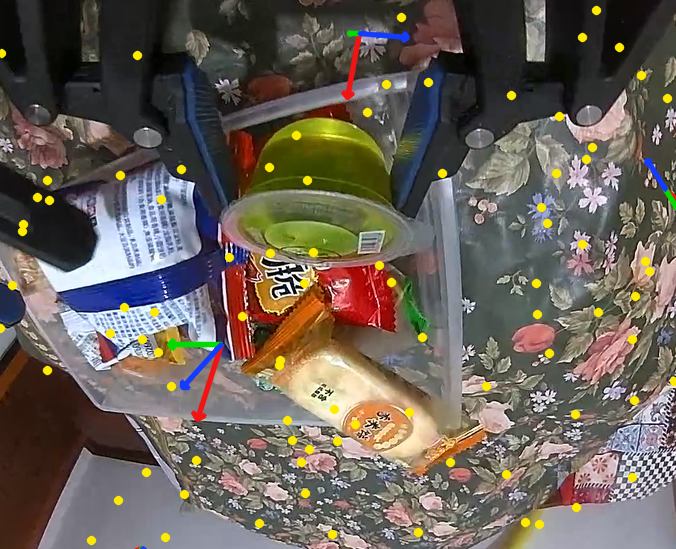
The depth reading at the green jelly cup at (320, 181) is 4.0in.
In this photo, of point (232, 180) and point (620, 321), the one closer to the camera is point (232, 180).
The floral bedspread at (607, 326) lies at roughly 8.5in from the camera.
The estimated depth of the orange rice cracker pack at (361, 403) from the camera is 6.0in.
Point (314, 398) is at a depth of 6.1in.
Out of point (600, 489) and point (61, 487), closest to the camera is point (600, 489).
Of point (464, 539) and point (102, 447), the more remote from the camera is point (102, 447).
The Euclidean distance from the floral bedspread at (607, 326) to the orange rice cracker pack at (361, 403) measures 7.3in.
